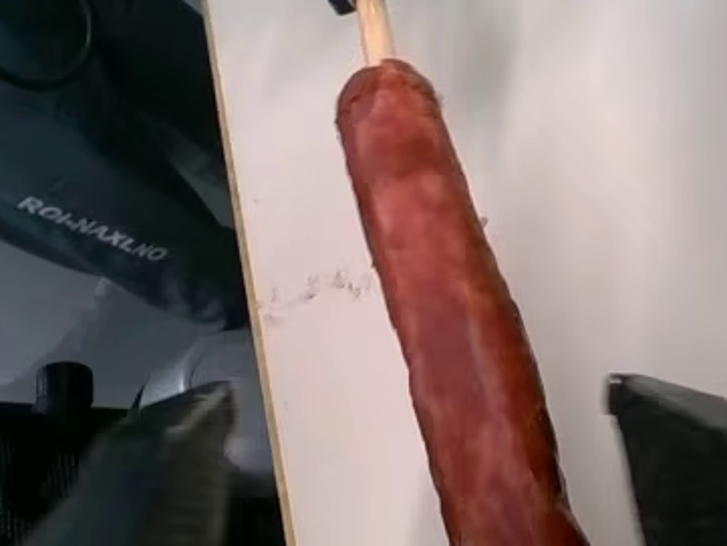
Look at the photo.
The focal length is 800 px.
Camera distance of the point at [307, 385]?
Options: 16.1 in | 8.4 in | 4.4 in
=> 8.4 in
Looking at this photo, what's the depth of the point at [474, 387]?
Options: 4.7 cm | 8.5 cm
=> 8.5 cm
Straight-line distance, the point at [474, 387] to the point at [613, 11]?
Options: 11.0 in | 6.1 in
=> 6.1 in
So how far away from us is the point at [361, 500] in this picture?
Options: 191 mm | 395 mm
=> 191 mm
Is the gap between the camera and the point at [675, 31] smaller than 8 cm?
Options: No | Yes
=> No
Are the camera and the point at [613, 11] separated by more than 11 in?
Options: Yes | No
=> No
